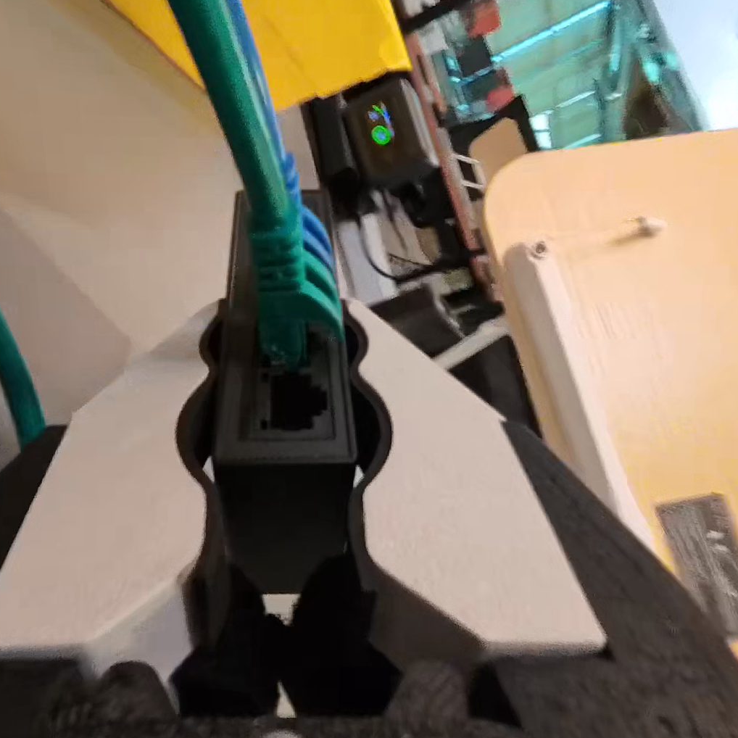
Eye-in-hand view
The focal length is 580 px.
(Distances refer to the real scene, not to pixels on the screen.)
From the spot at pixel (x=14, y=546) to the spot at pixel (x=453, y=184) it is 251.9 cm.
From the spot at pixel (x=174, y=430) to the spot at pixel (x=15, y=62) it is 16.1 cm.
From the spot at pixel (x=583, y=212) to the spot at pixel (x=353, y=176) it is 19.6 cm.
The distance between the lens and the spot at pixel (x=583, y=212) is 38.0 cm.
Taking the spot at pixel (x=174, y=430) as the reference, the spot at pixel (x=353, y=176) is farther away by 40.5 cm.
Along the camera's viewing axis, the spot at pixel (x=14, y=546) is 6.8 cm out.
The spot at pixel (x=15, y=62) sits 17.3 cm from the camera.
